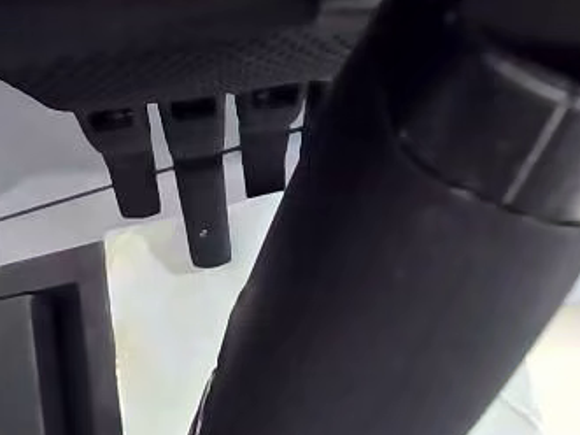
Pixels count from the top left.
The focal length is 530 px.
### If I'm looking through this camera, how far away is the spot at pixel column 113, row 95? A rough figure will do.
approx. 76mm

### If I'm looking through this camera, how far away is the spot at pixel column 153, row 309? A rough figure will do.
approx. 216mm

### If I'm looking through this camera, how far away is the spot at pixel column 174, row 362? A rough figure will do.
approx. 209mm

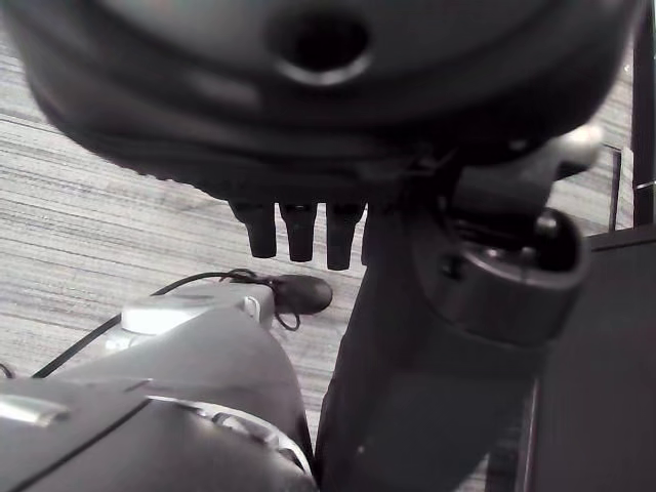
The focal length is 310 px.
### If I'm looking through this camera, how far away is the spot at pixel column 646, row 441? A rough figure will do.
approx. 245mm

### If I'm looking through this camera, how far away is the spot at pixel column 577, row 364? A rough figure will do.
approx. 321mm

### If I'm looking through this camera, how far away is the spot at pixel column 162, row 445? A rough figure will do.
approx. 72mm

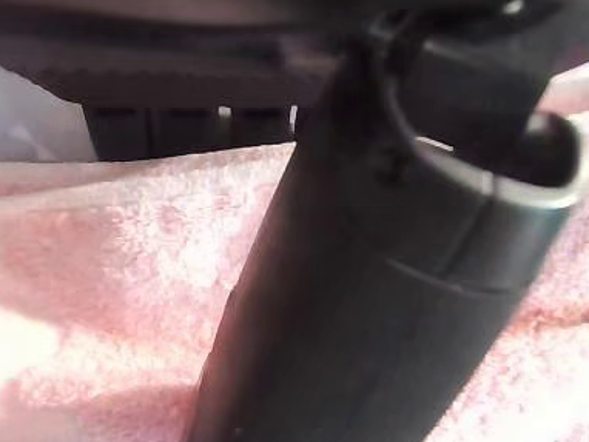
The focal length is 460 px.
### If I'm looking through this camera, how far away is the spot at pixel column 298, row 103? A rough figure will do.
approx. 83mm

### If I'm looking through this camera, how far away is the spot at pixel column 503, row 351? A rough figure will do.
approx. 137mm

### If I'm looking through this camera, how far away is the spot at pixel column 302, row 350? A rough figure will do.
approx. 65mm

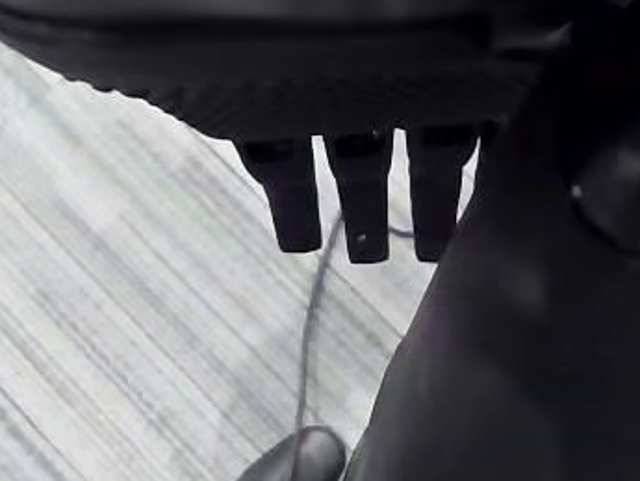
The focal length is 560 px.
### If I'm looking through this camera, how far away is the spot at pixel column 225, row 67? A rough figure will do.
approx. 64mm

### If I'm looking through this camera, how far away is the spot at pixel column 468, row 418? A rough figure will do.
approx. 57mm

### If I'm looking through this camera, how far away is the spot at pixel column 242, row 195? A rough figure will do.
approx. 649mm

